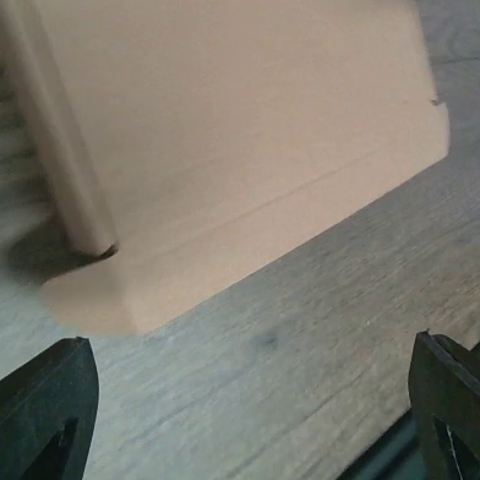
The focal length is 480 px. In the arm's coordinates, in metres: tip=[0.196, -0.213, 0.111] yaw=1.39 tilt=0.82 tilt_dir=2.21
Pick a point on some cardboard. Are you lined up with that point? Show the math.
Cardboard: at (214, 52)
Spot straight below the gripper: (120, 323)
Offset right in the image: about 0.030 m
Offset up in the image: about 0.095 m
Image right, in the arm's axes = (cos(yaw), sin(yaw)) = (cos(1.39), sin(1.39)) = (0.180, 0.984)
Image up, in the arm's axes = (-sin(yaw), cos(yaw)) = (-0.984, 0.180)
Move = offset right * image right + offset up * image up = 0.030 * (0.180, 0.984) + 0.095 * (-0.984, 0.180) = (-0.088, 0.047) m
Target = tip + move = (0.196, -0.213) + (-0.088, 0.047) = (0.108, -0.166) m
Length of the move = sqrt((-0.088)^2 + 0.047^2) = 0.100 m
Lined up (within 0.02 m)? 0.100 >= 0.02, so no
